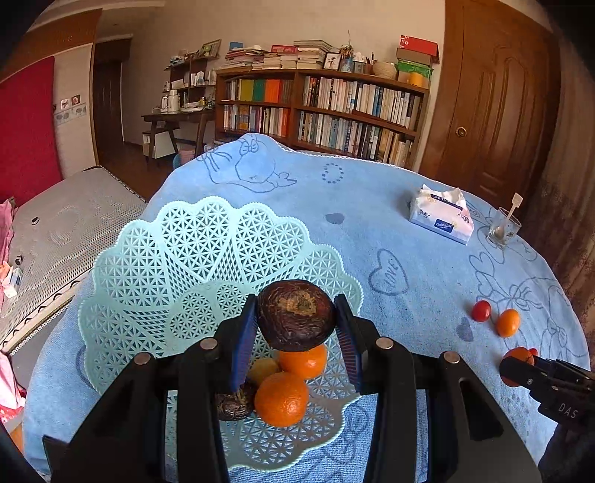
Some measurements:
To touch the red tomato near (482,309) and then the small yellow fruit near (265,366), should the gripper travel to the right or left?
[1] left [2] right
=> [1] left
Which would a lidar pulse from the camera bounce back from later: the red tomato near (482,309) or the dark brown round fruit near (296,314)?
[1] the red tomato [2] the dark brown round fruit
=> [1] the red tomato
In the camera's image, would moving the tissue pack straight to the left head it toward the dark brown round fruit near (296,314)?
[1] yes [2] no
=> [1] yes
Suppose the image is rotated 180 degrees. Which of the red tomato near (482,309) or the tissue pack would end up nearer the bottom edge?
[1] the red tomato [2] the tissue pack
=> [2] the tissue pack
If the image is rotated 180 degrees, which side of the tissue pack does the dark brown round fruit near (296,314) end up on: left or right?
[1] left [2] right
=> [2] right
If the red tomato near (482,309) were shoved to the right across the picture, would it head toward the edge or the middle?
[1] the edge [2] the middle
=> [1] the edge
